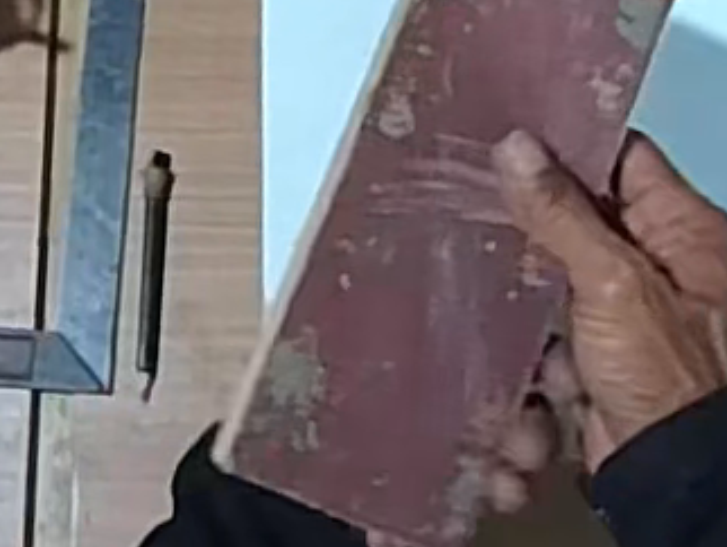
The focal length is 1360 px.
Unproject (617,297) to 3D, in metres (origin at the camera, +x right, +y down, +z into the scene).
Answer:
(0.077, 0.007, 0.424)

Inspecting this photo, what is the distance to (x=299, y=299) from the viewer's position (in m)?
0.43

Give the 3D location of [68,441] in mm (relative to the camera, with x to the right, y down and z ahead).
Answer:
(-134, 77, 610)

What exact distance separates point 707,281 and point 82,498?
29.9 centimetres

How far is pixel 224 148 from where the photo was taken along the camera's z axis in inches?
24.78

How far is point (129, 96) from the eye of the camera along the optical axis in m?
0.63

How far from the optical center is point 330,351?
1.430 ft

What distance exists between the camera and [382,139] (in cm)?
44.1

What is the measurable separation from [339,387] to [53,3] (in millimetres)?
302

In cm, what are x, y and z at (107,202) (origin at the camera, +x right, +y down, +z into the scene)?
(-11.8, -3.3, 61.9)

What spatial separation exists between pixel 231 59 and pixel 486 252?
9.00 inches

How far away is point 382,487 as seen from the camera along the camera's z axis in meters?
0.44

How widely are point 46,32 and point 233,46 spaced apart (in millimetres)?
92

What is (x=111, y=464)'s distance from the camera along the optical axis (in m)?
0.60

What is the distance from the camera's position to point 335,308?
437 millimetres

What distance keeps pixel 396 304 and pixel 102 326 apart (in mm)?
211

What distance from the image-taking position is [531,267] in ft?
1.49
